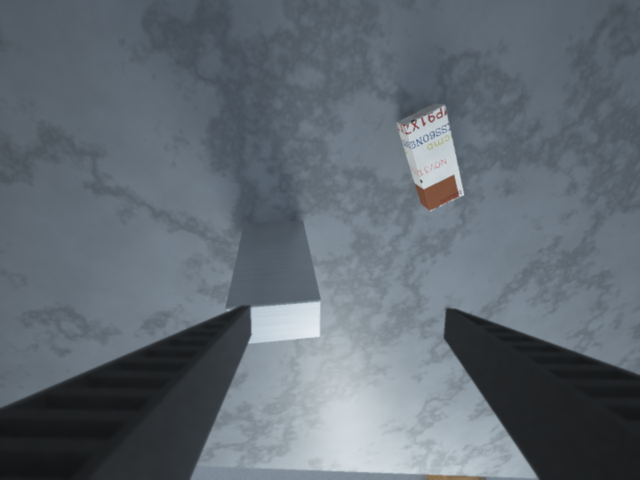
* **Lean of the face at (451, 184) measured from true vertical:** 90°
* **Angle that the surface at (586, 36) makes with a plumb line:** 90°
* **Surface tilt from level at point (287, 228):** 90°
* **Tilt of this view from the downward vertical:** 29°
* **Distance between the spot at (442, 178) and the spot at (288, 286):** 0.181m
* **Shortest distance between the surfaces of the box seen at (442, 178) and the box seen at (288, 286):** 0.118m
